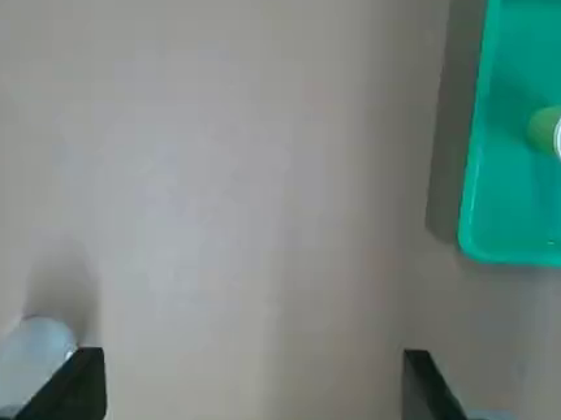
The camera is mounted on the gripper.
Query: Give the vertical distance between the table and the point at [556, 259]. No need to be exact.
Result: Its height is 2 cm.
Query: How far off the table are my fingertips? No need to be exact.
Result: The drop is 45 cm.
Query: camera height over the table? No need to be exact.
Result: It's 59 cm up.
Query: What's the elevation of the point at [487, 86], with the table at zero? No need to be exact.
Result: It's 3 cm up.
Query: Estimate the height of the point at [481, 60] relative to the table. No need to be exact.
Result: It's 3 cm up.
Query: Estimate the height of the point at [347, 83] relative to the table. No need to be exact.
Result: It's 0 cm up.
